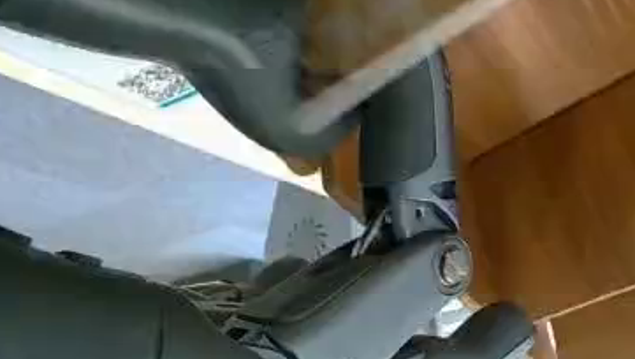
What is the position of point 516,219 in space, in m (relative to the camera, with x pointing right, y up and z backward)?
(0.054, -0.011, -0.204)

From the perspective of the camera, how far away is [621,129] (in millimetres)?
185

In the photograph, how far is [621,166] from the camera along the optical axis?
183 mm

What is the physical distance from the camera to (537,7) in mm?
174

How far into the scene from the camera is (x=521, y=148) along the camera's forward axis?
0.207 metres

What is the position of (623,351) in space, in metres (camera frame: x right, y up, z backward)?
(0.084, -0.047, -0.203)

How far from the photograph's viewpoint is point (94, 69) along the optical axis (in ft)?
0.765

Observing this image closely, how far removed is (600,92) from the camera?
19.1 cm

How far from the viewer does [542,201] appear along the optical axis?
0.651 feet

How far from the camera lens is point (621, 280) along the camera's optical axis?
0.178 m

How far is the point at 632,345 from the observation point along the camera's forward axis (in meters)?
0.202

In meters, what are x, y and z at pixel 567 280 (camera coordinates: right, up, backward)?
(0.063, -0.026, -0.189)
